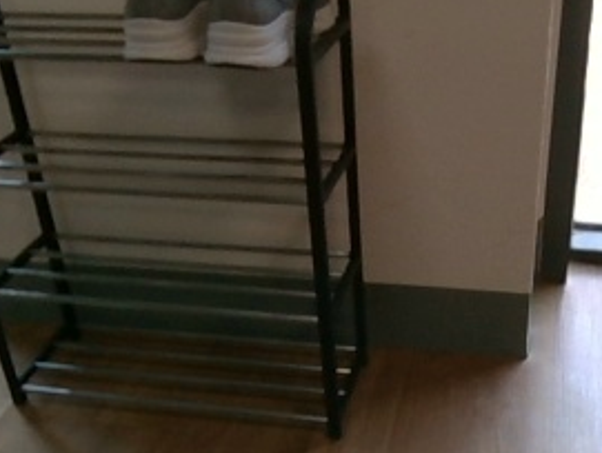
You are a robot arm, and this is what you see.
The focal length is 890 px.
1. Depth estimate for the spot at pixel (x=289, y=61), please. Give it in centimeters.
96.7 centimeters
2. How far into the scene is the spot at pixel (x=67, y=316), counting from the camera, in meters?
1.382 meters
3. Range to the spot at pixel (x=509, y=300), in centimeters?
123.4 centimeters
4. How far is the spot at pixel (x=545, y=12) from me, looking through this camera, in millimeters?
1068 millimeters
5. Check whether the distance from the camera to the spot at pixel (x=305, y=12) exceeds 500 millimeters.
yes
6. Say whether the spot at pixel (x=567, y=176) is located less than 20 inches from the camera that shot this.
no
